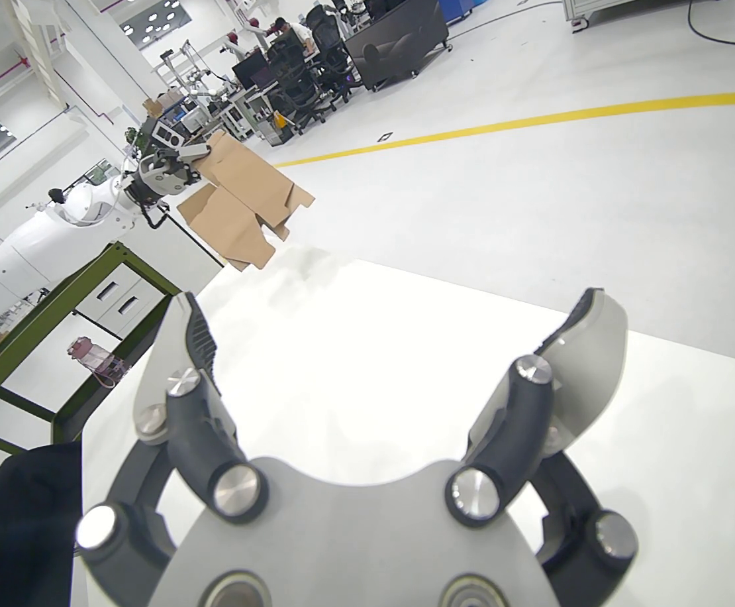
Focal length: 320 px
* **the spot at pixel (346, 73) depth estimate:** 3.498 m.
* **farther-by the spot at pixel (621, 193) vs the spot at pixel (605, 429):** 0.817 m.
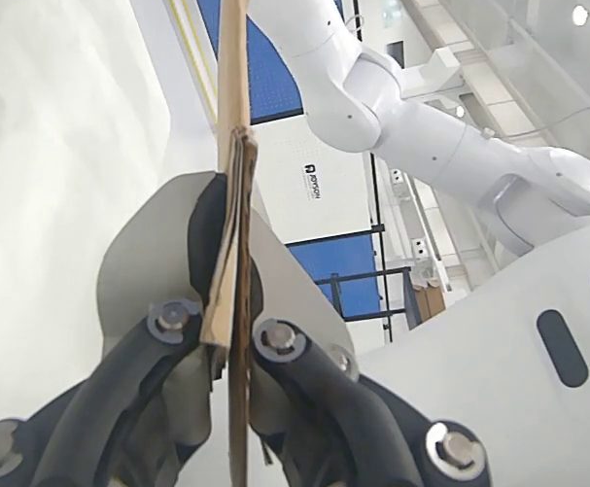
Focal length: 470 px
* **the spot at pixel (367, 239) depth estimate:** 3.967 m.
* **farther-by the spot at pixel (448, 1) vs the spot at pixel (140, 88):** 5.543 m.
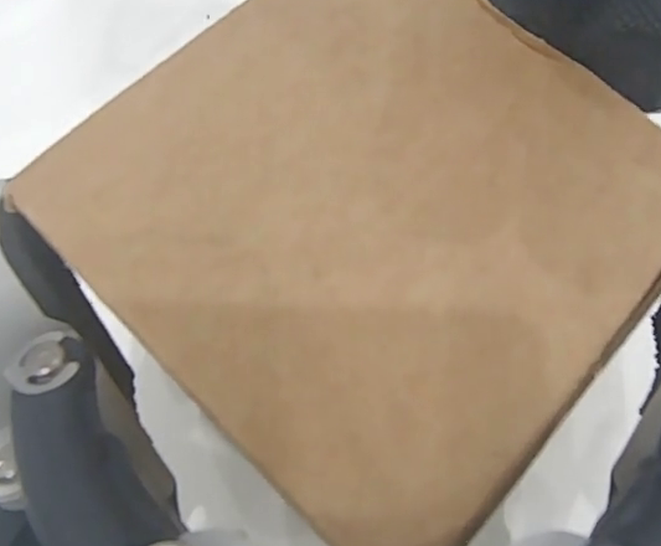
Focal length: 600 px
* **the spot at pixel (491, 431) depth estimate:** 0.084 m.
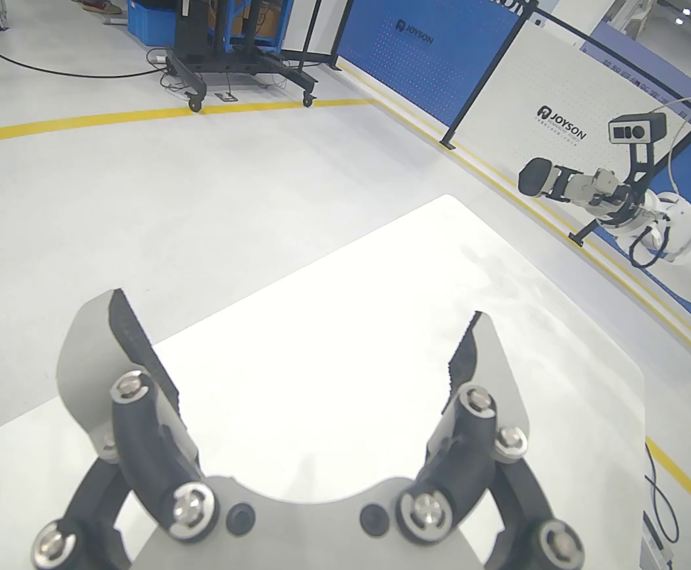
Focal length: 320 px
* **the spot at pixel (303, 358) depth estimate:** 0.352 m.
